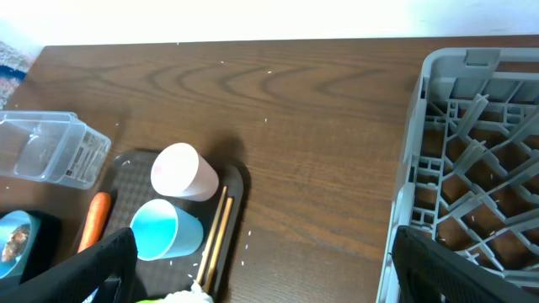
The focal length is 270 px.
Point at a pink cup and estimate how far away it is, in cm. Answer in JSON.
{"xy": [184, 178], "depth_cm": 38.3}
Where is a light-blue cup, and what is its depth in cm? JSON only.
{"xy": [167, 230], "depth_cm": 40.2}
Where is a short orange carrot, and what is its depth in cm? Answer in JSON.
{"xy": [99, 205], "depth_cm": 47.9}
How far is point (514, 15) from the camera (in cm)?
36.0
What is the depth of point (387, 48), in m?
0.44
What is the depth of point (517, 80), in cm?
30.3
